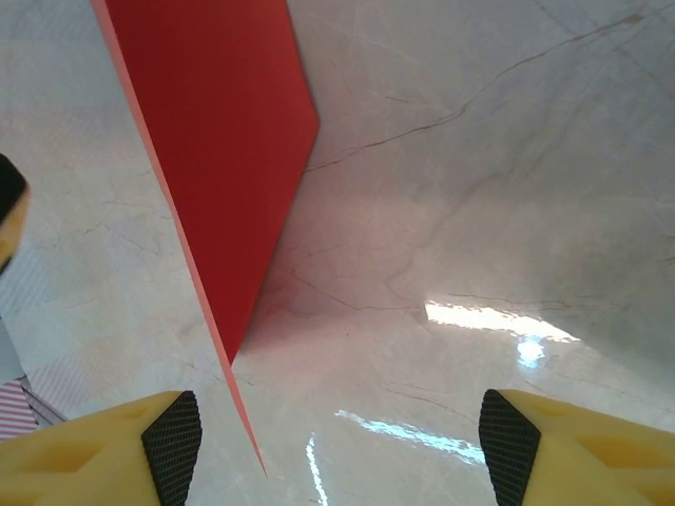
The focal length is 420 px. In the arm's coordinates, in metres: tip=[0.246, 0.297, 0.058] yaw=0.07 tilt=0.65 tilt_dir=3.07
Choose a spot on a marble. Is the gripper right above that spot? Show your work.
Marble: pixel (475, 212)
Where the gripper would land: (430, 321)
Gap right in the image ≈ 0.011 m
Gap up in the image ≈ 0.036 m
Image right, in the arm's axes = (cos(yaw), sin(yaw)) = (cos(0.07), sin(0.07)) = (0.998, 0.070)
Image up, in the arm's axes = (-sin(yaw), cos(yaw)) = (-0.070, 0.998)
Move = gap right * image right + gap up * image up = 0.011 * (0.998, 0.070) + 0.036 * (-0.070, 0.998) = (0.008, 0.037) m
New position = tip + move = (0.246, 0.297) + (0.008, 0.037) = (0.254, 0.334) m
Length of the move = sqrt(0.008^2 + 0.037^2) = 0.038 m
Lined up (within 0.02 m)? 0.038 >= 0.02, so no
